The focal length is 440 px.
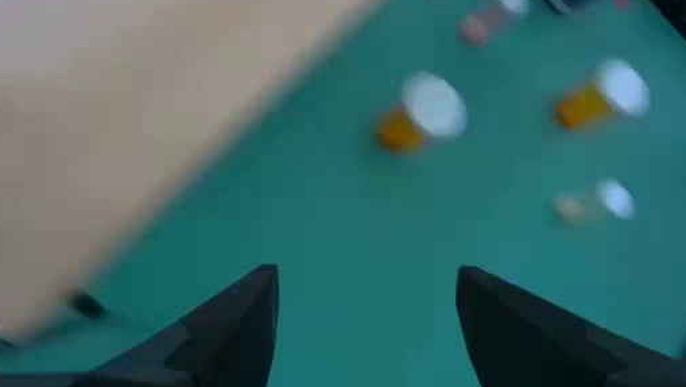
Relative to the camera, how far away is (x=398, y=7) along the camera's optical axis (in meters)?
0.408

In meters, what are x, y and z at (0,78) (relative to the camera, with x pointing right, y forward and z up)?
(-0.230, 0.286, 0.077)

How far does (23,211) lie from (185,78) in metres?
0.142

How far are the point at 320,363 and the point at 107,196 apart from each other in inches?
7.60

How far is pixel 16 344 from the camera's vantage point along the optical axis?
260 mm

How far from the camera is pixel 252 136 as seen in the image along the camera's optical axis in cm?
33.7

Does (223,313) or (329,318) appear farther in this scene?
(329,318)

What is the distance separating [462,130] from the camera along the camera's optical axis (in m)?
0.406

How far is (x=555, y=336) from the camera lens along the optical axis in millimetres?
69

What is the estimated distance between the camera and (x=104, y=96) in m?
0.306

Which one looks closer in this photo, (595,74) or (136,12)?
(136,12)

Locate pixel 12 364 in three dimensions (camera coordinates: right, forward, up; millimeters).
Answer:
(-204, 257, -106)

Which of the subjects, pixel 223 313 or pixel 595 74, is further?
pixel 595 74

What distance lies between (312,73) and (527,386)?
0.324 m

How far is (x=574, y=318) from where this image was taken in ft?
0.251

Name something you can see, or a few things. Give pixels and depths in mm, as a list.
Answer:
- shelf board (97, 96): 305 mm
- bottle (425, 111): 322 mm

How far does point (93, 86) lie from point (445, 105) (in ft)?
0.828

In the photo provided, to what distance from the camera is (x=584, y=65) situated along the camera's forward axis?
474 mm
